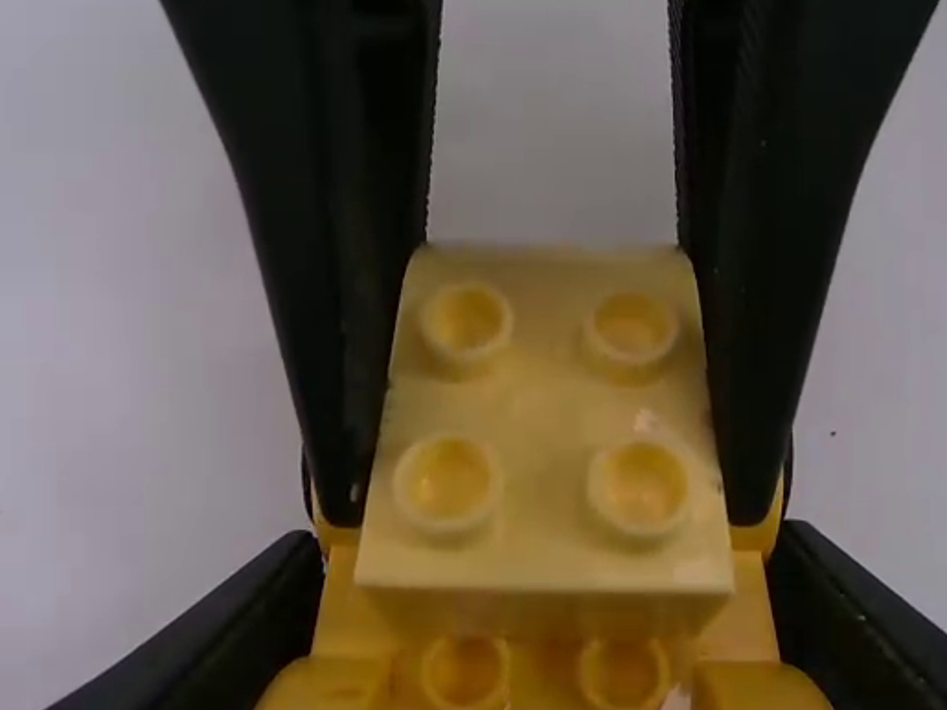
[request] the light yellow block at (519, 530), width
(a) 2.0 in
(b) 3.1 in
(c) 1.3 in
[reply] (c)
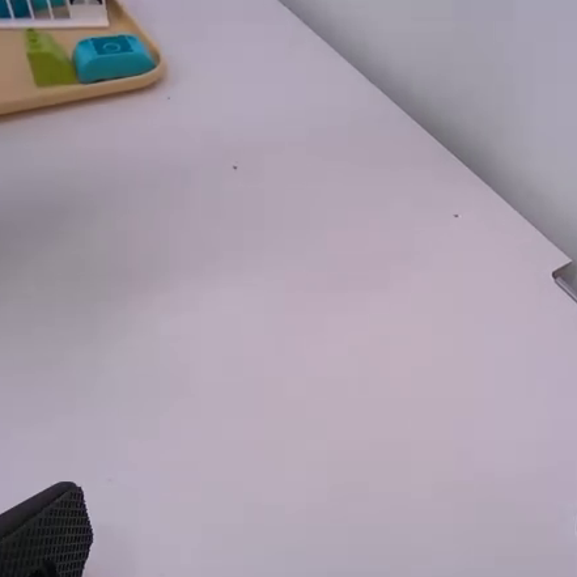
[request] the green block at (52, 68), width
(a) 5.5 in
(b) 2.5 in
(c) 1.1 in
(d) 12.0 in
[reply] (c)
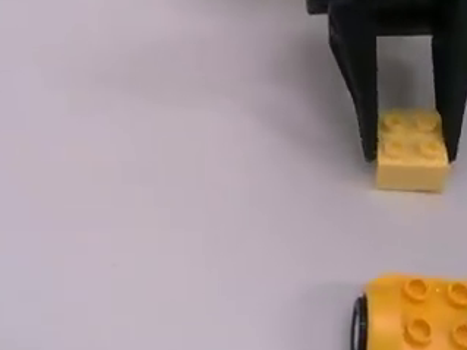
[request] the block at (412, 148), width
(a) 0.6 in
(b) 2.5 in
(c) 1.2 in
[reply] (c)
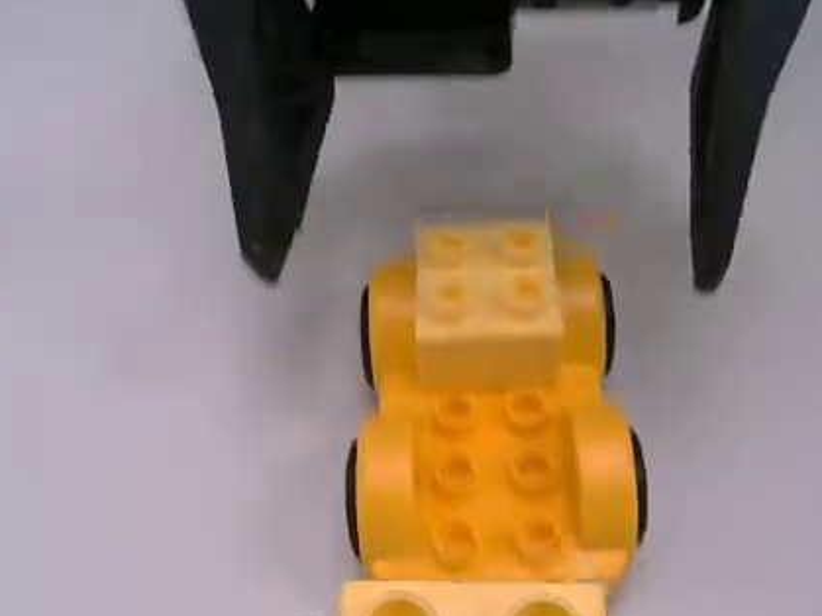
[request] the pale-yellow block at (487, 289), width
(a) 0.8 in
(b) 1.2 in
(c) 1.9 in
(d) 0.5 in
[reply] (b)
